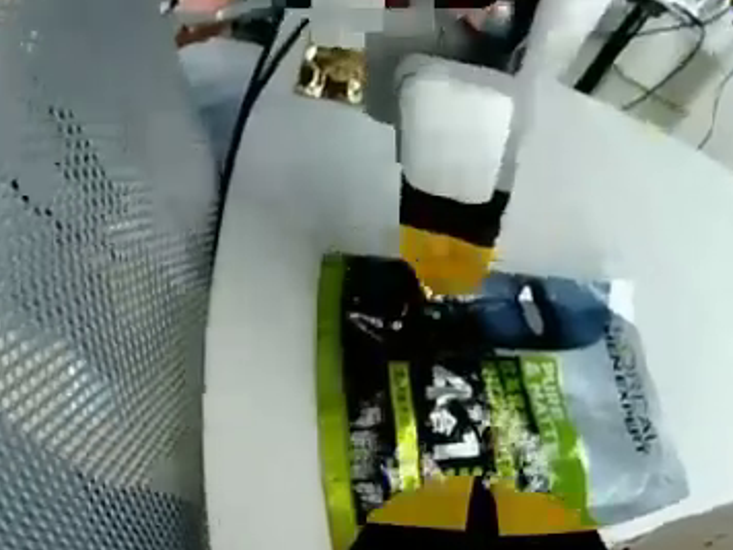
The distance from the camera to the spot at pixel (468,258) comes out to 12 centimetres.
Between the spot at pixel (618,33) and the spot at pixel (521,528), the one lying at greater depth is the spot at pixel (618,33).
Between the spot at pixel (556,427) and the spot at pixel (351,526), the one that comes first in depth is the spot at pixel (351,526).
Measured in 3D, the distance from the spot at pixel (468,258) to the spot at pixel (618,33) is 74 centimetres.
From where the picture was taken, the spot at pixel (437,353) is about 16 centimetres away.
